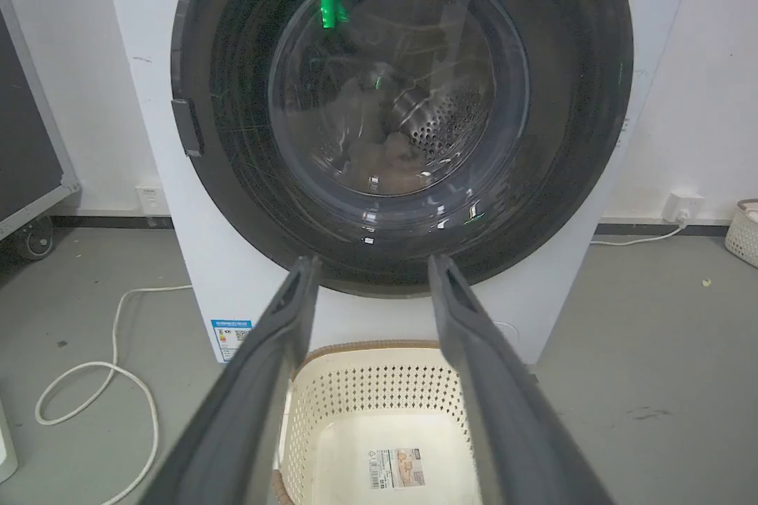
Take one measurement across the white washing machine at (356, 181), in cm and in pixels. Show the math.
Actual span ≈ 59.0 cm
Edge pixels: (162, 181), (614, 181)
Span in the image = 614 - 162 = 452 px
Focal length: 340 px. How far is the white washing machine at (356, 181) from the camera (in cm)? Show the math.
Distance = focal length · actual span / span in the image = 340 · 59.0 / 452 = 44.4 cm
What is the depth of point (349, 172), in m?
0.479
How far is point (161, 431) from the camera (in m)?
0.551
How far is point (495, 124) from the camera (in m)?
0.434
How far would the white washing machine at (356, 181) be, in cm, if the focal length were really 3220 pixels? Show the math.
Distance = focal length · actual span / span in the image = 3220 · 59.0 / 452 = 420.3 cm
